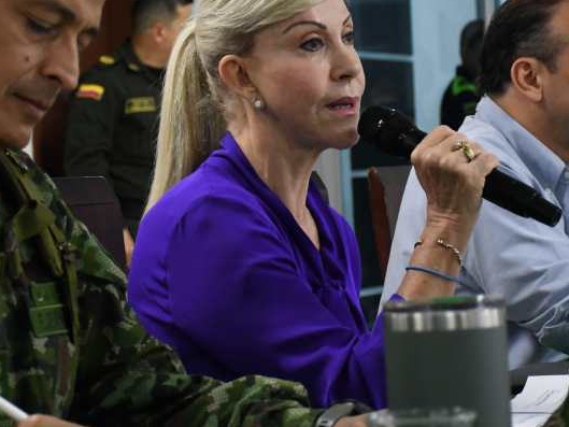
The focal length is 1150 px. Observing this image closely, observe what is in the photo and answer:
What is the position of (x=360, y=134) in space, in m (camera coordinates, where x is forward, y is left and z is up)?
(1.81, -0.12, 0.12)

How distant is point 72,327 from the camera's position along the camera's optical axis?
3.94 feet

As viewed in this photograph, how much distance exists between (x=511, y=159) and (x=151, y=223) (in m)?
0.70

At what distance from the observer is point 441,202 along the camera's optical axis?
1.53 metres

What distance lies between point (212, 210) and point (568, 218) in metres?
0.78

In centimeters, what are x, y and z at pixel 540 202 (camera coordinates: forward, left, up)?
(154, -34, 1)

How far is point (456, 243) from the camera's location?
1.51 meters

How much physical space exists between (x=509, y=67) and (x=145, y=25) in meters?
2.94

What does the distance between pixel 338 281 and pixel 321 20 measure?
0.39 metres

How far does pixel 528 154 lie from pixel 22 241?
114 centimetres

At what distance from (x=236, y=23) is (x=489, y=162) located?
1.52ft

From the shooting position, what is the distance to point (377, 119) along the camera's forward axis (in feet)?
5.66

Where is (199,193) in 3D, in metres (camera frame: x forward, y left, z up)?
(1.60, 0.12, 0.03)

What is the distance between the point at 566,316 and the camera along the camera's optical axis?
182cm

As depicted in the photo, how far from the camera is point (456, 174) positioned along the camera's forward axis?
1509mm

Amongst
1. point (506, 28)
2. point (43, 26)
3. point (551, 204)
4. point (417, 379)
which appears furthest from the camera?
point (506, 28)

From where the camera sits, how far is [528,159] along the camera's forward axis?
6.79 feet

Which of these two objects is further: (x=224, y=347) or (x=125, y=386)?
(x=224, y=347)

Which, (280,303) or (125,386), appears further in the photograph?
(280,303)

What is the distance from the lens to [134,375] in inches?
48.8

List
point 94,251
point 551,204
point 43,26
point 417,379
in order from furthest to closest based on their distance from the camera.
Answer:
point 551,204
point 94,251
point 43,26
point 417,379

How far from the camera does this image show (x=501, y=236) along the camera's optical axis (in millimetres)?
1852

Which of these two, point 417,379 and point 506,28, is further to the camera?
point 506,28
